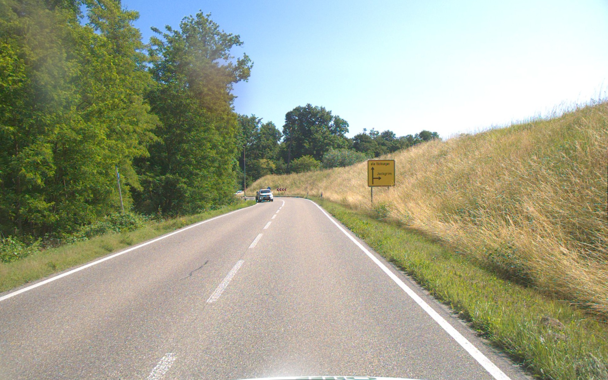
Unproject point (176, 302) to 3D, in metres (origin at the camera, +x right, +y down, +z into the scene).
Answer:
(-1.73, 1.43, 6.68)

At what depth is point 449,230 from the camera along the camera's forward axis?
1361 centimetres

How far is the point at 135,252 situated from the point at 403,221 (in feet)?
35.8

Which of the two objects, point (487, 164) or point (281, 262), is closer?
point (281, 262)

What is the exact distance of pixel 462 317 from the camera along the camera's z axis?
6.15 metres

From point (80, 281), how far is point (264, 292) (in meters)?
3.18

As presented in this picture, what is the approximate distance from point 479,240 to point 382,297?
4.74m

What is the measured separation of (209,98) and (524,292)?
34.4 meters

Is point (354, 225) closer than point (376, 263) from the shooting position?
No

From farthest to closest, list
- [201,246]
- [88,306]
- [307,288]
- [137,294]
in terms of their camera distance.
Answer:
[201,246] → [307,288] → [137,294] → [88,306]

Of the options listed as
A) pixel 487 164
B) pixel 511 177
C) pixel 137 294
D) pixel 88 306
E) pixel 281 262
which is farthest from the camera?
pixel 487 164

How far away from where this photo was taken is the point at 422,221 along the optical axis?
52.4ft

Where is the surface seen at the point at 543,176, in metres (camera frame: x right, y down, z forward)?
(5.96, -0.25, 13.00)

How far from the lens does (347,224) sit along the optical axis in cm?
2009

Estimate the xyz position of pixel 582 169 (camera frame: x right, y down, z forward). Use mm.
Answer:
(6153, -372, 11490)

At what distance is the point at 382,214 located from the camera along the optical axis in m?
23.4

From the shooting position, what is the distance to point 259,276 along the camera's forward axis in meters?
8.59

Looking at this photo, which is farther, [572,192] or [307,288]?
[572,192]

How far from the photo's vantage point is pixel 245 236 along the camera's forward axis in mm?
15390

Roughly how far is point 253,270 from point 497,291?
13.7 ft

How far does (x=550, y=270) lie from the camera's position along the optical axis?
323 inches

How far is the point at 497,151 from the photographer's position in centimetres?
1933

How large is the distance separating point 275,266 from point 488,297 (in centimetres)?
426
